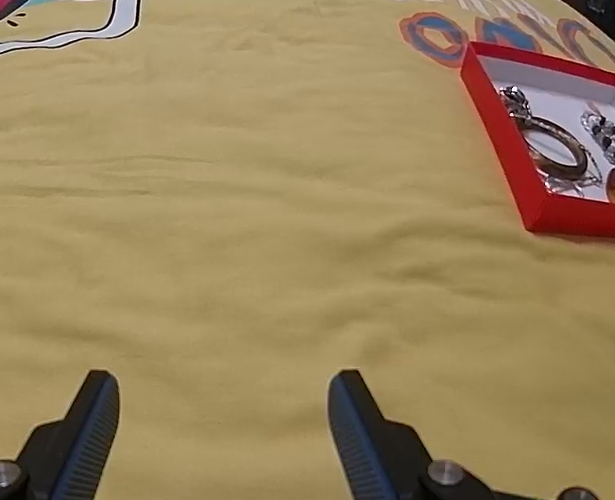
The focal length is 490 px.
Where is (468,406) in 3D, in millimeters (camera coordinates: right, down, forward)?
(85, 79, 230)

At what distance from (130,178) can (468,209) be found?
0.232m

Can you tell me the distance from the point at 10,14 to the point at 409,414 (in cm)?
62.9

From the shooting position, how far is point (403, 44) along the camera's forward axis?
1.515 feet

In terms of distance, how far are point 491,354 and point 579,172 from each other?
0.213m

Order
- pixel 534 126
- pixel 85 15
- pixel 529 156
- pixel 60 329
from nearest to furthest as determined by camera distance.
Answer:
pixel 60 329, pixel 529 156, pixel 534 126, pixel 85 15

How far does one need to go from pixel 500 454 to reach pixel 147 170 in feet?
0.920

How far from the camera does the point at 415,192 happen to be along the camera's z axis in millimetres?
324

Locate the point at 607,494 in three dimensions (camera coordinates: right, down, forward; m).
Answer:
(0.165, 0.125, 0.196)

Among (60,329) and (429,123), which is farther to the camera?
(429,123)

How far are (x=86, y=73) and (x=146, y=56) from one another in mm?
60

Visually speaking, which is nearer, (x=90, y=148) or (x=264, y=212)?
(x=264, y=212)

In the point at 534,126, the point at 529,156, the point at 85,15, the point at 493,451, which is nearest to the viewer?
the point at 493,451

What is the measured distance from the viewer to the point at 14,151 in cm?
32.3

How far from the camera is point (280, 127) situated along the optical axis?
35.5 centimetres

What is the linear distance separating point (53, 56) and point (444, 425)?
0.467 metres

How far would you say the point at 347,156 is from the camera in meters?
0.339

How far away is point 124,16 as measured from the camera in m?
0.466

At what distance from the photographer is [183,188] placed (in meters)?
0.309

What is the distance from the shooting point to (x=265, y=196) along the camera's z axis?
0.310 meters

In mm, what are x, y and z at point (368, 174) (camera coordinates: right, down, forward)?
(43, -51, 329)

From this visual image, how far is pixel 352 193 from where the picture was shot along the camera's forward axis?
317 mm

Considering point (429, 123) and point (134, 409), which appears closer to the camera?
point (134, 409)
